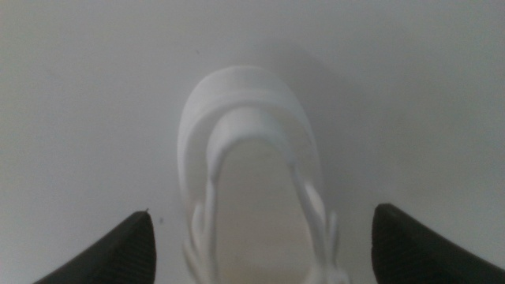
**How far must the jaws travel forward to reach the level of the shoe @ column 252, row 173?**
Close to 2.4 cm.

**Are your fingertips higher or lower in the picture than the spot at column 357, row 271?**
In the picture, the fingertips appear higher than the spot at column 357, row 271.

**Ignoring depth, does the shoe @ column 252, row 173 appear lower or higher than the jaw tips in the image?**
In the image, the shoe @ column 252, row 173 appears higher than the jaw tips.

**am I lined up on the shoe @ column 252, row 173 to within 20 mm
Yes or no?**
Yes.

